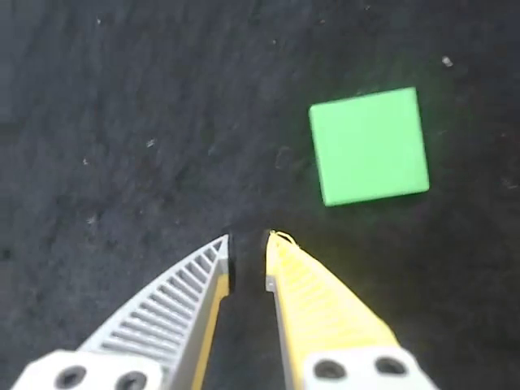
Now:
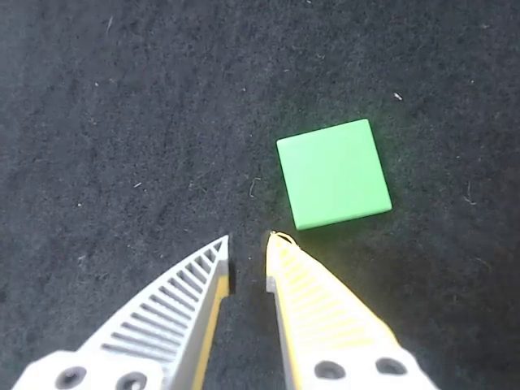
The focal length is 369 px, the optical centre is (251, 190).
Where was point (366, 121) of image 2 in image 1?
[410, 91]
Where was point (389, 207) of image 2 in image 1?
[426, 187]
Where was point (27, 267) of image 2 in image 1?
[31, 227]
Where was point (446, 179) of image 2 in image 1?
[488, 158]
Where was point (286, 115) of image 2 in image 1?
[320, 75]
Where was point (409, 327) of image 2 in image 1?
[430, 306]
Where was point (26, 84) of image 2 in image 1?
[16, 16]
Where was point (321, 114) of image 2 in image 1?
[360, 76]
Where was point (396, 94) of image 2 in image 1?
[445, 58]
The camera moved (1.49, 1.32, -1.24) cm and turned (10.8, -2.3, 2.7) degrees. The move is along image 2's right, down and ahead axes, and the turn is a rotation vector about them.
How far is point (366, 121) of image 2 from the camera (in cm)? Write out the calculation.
Match in image 1: (410, 91)
Lens distortion: small
Corrected for the turn = (410, 91) rotated by (-10.8, 2.3, -2.7) degrees = (419, 154)
Disparity in x = 419 − 366 = 53 px
Pixels from centre = 419 − 251 = 168 px
Depth = (focal length × move right − pixels from centre × move ahead) / disparity = (369 × 1.49 − 168 × (-1.24)) / 53 = (549.81 − (-208.32)) / 53 = 758.13 / 53 = 14.3 cm
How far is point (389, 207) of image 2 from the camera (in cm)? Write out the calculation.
Match in image 1: (426, 187)
Lens distortion: small
Corrected for the turn = (426, 187) rotated by (-10.8, 2.3, -2.7) degrees = (449, 249)
Disparity in x = 449 − 389 = 60 px
Pixels from centre = 449 − 251 = 198 px
Depth = (focal length × move right − pixels from centre × move ahead) / disparity = (369 × 1.49 − 198 × (-1.24)) / 60 = (549.81 − (-245.52)) / 60 = 795.33 / 60 = 13.3 cm
